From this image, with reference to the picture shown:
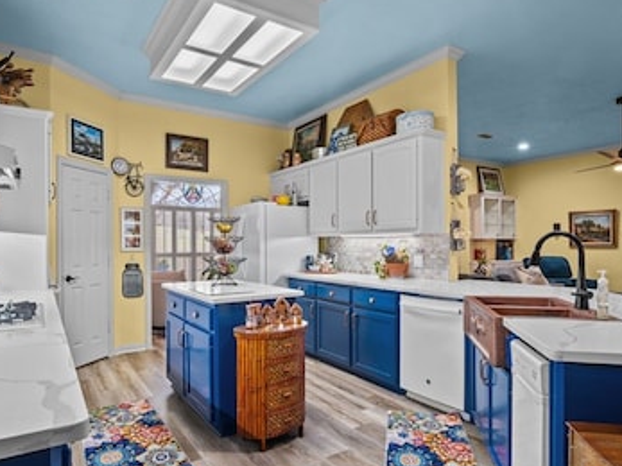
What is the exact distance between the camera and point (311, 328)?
4.20 m

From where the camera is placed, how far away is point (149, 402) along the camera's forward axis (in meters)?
3.10

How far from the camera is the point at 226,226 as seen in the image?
9.80 ft

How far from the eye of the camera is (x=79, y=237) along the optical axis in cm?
414

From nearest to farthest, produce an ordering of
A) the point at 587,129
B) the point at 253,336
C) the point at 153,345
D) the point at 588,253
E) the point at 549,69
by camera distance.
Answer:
1. the point at 253,336
2. the point at 549,69
3. the point at 153,345
4. the point at 587,129
5. the point at 588,253

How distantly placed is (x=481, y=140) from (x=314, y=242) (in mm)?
3666

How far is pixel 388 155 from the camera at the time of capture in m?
3.77

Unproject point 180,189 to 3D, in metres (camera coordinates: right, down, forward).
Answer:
(-1.69, -0.56, 5.37)

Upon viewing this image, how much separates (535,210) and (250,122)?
20.0 ft

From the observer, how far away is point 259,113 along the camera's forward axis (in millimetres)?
5396

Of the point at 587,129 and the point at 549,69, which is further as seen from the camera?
the point at 587,129

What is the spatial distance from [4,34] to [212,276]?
2.69 meters

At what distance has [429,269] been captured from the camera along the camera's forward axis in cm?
369

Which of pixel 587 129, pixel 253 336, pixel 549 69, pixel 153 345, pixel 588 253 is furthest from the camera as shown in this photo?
pixel 588 253

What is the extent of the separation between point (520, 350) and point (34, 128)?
135 inches

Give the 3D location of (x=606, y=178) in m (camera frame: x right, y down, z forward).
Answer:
(5.19, -0.94, 7.04)

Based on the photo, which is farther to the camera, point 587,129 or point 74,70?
point 587,129

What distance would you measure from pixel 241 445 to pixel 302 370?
1.87 ft

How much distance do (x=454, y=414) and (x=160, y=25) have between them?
3.59 m

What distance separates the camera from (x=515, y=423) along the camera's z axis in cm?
162

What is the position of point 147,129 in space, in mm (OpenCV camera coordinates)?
(-1890, -1189, 4832)

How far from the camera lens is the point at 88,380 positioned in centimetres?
362
